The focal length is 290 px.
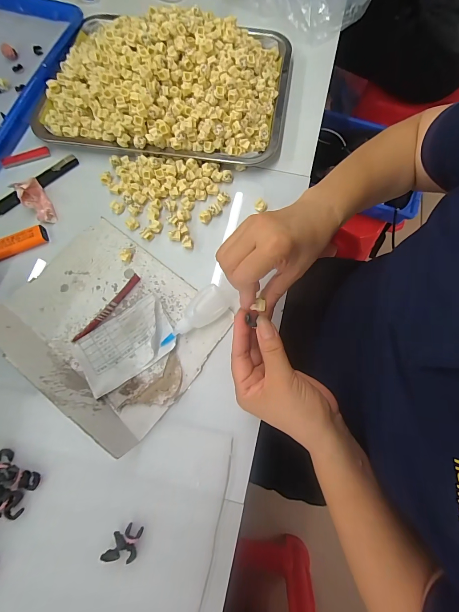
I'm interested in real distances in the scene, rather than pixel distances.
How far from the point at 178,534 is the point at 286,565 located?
0.791 m

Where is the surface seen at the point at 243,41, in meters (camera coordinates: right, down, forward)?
(0.022, -0.387, 0.400)

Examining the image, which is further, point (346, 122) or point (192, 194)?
point (346, 122)

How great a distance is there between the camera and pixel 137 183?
1.305 feet

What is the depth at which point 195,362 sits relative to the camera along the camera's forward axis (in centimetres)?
34.0

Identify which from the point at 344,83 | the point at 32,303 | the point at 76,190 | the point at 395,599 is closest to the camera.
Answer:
the point at 395,599

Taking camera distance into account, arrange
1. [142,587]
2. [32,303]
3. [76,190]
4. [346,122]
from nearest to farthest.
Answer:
[142,587] → [32,303] → [76,190] → [346,122]

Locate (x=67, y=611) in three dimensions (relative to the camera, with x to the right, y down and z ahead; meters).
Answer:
(-0.142, 0.272, 0.292)

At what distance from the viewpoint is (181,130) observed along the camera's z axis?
0.369m

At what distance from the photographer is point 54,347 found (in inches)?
13.95

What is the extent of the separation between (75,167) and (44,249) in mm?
130

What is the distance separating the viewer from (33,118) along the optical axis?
0.441m

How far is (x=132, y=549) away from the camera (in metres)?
0.296

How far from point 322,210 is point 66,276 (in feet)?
1.039

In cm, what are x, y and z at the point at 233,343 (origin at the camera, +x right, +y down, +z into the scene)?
(0.6, 3.3, 27.4)

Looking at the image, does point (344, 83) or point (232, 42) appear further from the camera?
point (344, 83)

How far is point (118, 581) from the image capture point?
292 mm

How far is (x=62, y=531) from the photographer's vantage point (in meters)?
0.310

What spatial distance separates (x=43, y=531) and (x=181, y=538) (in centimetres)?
13.4

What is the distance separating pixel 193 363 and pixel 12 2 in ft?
2.241

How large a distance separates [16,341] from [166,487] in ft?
0.716

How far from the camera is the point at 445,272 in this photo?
8.29 inches
